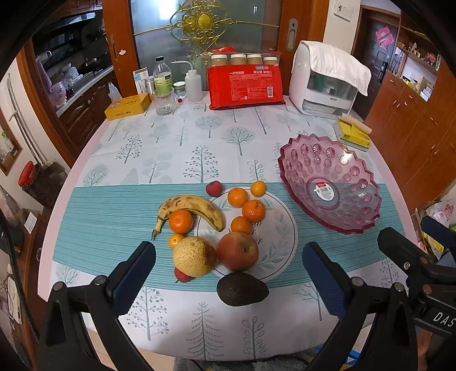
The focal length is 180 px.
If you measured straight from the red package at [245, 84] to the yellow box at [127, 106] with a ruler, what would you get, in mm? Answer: Straight line: 451 millimeters.
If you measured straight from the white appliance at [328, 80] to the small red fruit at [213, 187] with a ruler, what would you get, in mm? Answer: Straight line: 555 millimeters.
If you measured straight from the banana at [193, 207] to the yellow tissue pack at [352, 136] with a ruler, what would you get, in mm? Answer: Straight line: 557 millimeters.
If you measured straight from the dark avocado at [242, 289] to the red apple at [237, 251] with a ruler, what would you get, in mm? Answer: Straight line: 58 millimeters.
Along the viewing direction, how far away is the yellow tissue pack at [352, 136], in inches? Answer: Estimated at 18.1 inches.
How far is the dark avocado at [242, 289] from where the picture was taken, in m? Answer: It's about 0.224 meters away.
